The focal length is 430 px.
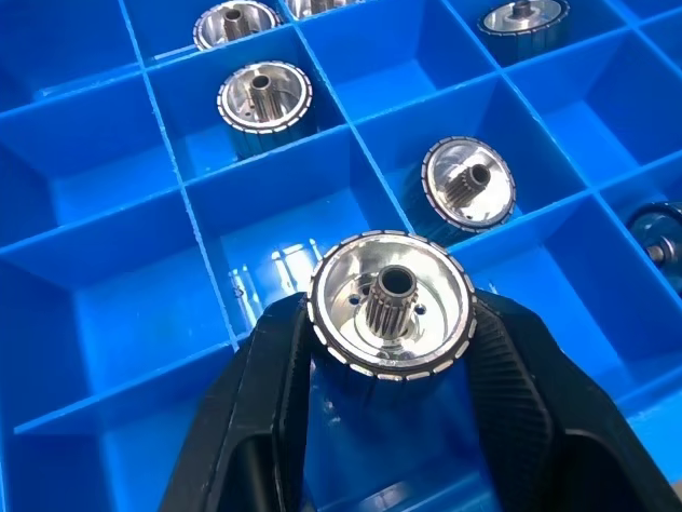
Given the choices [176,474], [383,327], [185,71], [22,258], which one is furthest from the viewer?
[185,71]

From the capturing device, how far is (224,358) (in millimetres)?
113

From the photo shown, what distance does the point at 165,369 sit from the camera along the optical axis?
104 mm

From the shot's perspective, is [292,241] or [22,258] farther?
[292,241]

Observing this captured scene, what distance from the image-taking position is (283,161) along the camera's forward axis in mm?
137

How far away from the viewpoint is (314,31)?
0.162 meters

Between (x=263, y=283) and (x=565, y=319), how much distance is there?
10.5cm

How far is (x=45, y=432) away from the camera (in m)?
0.103

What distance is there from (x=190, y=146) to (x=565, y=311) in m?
0.154

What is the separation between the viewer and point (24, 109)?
0.136m

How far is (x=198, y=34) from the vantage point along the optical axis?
0.543ft

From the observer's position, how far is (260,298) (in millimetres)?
148

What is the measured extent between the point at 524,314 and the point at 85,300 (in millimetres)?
141

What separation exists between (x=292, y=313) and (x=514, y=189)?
9.4 centimetres

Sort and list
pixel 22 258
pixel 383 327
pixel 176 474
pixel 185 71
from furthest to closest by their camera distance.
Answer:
pixel 185 71, pixel 22 258, pixel 383 327, pixel 176 474

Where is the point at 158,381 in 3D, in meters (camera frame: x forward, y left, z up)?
(0.107, 0.047, -0.032)

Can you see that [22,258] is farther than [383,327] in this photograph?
Yes

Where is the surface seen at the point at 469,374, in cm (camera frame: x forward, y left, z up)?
(9.0, -2.7, -2.5)

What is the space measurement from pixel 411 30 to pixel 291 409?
16.9 cm

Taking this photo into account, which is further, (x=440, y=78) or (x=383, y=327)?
(x=440, y=78)

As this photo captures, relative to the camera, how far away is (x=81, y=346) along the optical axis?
0.140m

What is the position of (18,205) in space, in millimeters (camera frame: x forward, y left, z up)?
(139, 108, 17)

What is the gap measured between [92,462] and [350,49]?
0.173m
